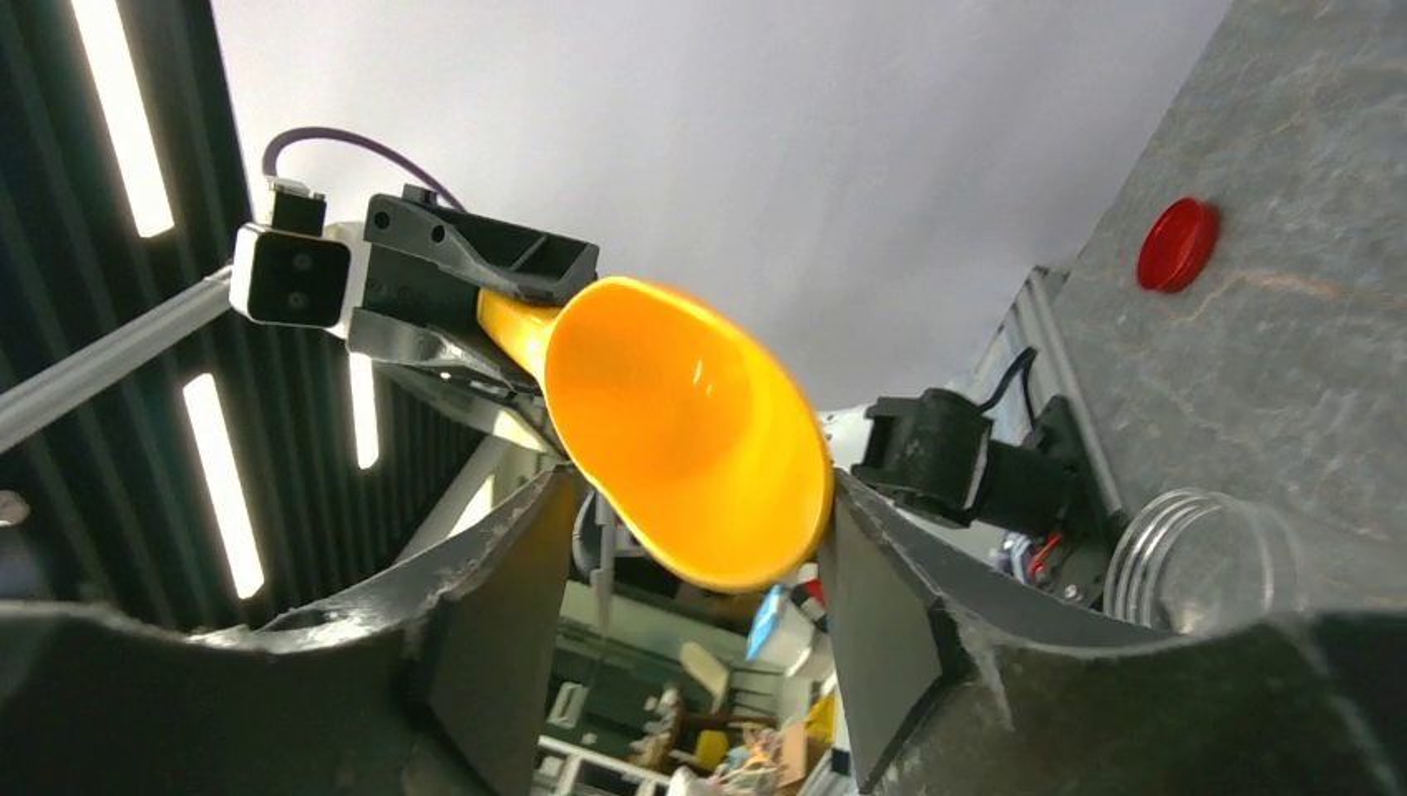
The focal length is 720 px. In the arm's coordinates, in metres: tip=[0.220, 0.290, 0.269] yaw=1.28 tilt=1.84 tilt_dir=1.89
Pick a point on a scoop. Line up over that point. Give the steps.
Scoop: pixel (681, 413)
Spot straight below the gripper: (769, 507)
Gap right in the picture ~ 0.014 m, after correcting for the viewing angle (in raw pixels, the point is left of the landing spot)
Gap up in the picture ~ 0.026 m
Picture right, in the arm's axes = (cos(yaw), sin(yaw)) = (cos(1.28), sin(1.28)) = (0.287, 0.958)
Picture up, in the arm's axes = (-sin(yaw), cos(yaw)) = (-0.958, 0.287)
Move = gap right * picture right + gap up * picture up = 0.014 * (0.287, 0.958) + 0.026 * (-0.958, 0.287) = (-0.021, 0.021) m
New position = tip + move = (0.220, 0.290) + (-0.021, 0.021) = (0.199, 0.311) m
Distance to move = sqrt((-0.021)**2 + 0.021**2) = 0.030 m
Lined up before the move (within 0.02 m)? 0.030 >= 0.02, so no
